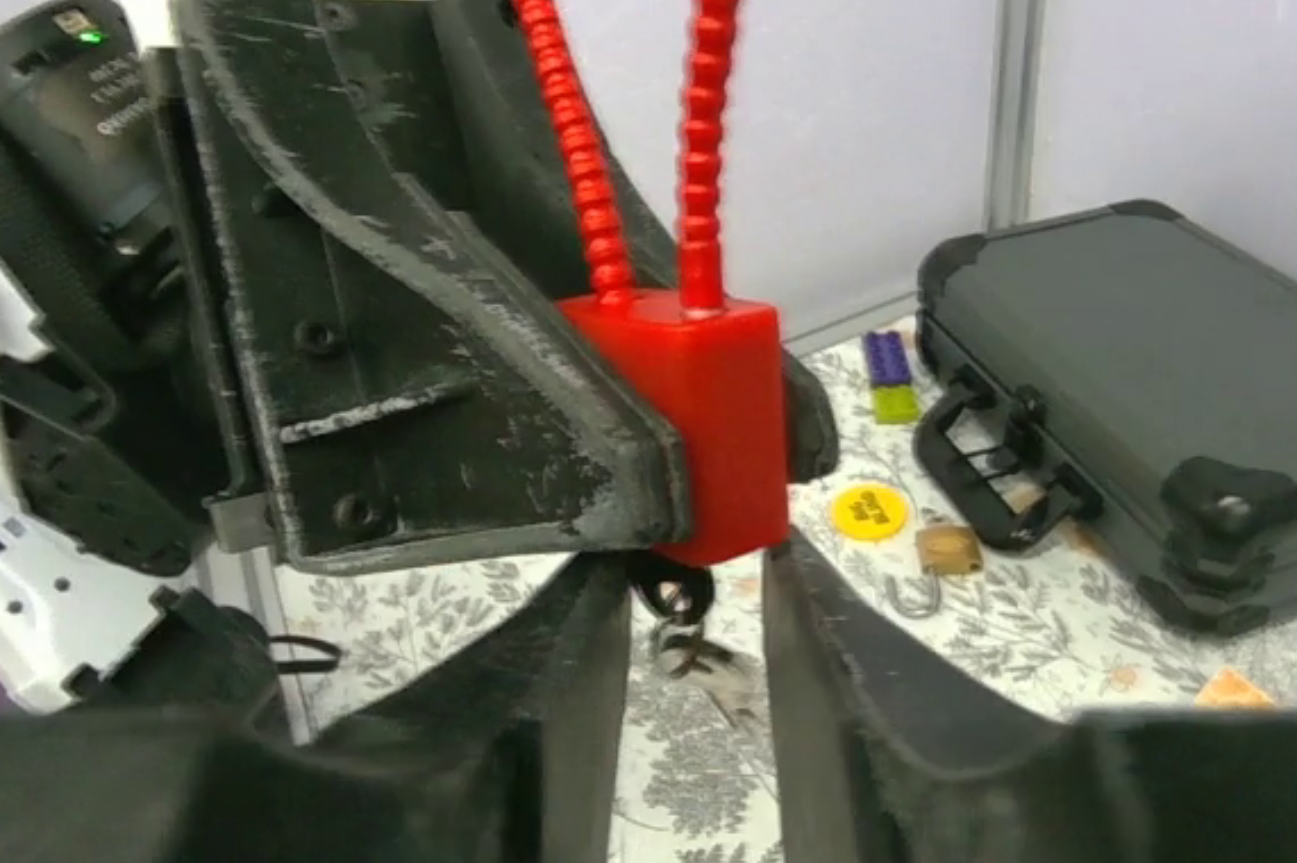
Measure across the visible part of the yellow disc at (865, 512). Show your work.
Physical span ≈ 4.9 cm
Edges: (832, 512), (907, 512)
Span in pixels = 907 - 832 = 75 px
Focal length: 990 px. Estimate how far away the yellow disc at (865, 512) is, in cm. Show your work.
Distance from the camera = focal length × physical span / span in pixels = 990 × 4.9 / 75 = 64.7 cm
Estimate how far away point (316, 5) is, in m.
0.164
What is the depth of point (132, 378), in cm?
26.2
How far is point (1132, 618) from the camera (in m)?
0.564
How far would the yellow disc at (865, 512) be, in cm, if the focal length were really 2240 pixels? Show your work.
Distance from the camera = focal length × physical span / span in pixels = 2240 × 4.9 / 75 = 146.3 cm
